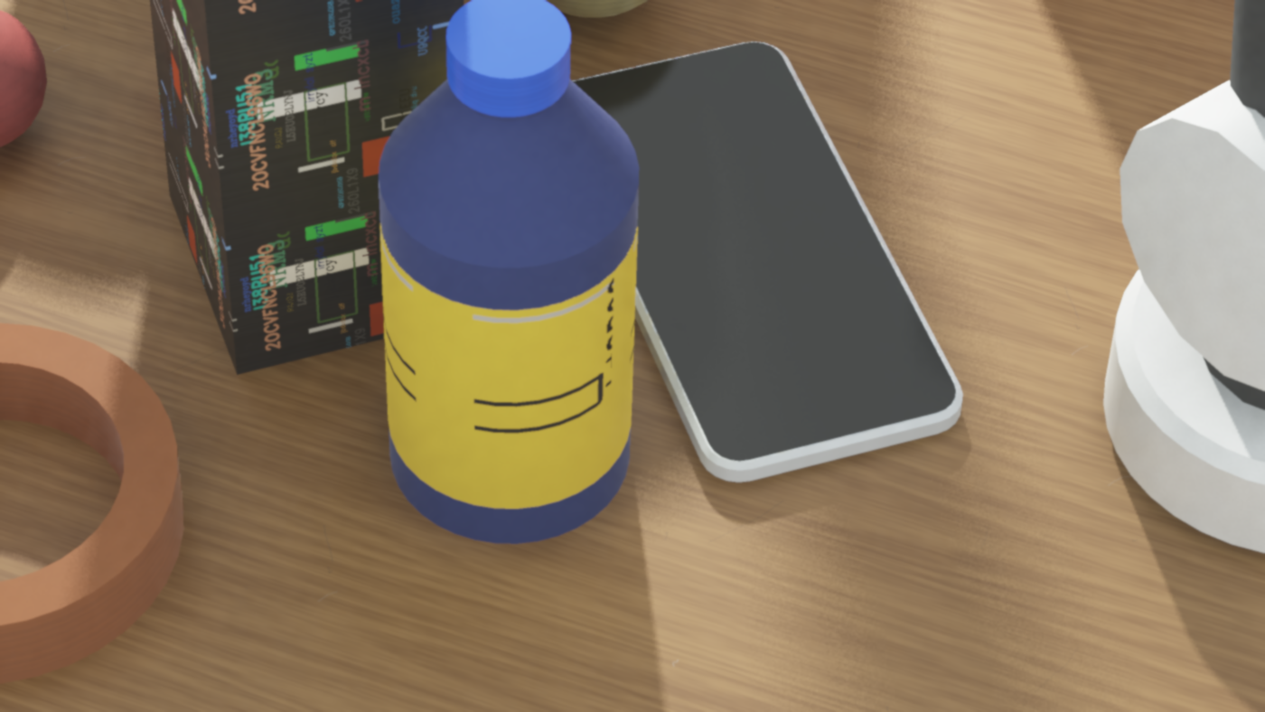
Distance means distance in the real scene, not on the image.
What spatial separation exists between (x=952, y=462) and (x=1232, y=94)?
140mm

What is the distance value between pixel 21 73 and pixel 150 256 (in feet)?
0.21

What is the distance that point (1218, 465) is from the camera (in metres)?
0.97

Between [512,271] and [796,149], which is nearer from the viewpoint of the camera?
[512,271]

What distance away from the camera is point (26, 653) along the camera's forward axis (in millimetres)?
952

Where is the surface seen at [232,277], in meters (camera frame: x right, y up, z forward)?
(-0.108, 0.021, 0.999)

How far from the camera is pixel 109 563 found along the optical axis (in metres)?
0.95

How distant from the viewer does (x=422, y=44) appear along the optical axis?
0.96 m

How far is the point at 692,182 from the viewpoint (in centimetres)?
107.1

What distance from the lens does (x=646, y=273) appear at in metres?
1.05

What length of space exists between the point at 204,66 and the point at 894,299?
0.21 meters

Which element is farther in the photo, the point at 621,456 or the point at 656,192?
the point at 656,192

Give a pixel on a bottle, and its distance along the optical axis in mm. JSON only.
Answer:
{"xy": [509, 285], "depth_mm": 916}

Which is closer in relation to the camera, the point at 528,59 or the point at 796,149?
the point at 528,59

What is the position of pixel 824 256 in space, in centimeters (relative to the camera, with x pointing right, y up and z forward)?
(5.4, 2.8, 105.3)

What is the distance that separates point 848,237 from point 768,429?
0.250ft

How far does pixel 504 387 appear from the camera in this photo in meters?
0.94

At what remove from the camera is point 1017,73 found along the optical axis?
1.12 meters
